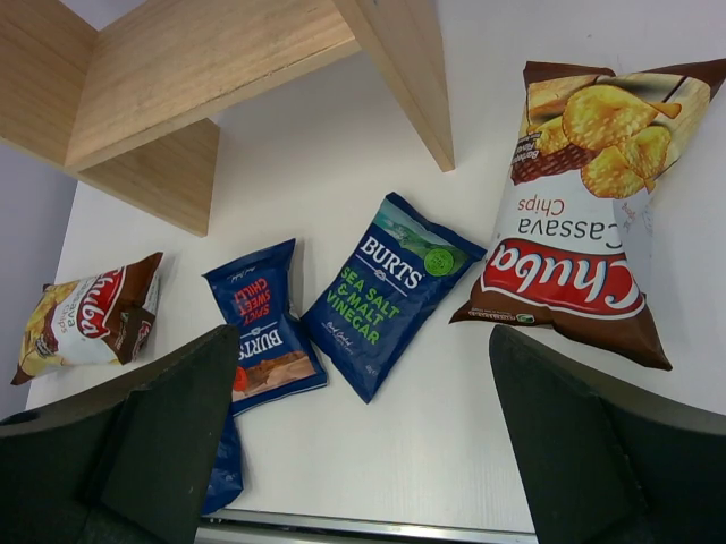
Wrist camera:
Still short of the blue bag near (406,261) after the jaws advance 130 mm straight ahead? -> yes
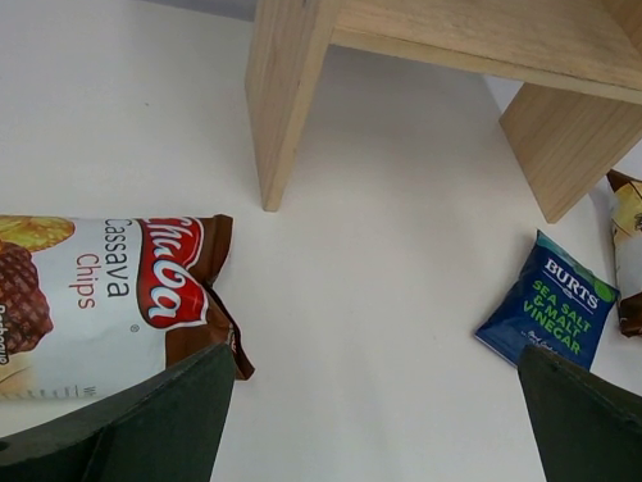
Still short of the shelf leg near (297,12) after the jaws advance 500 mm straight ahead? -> no
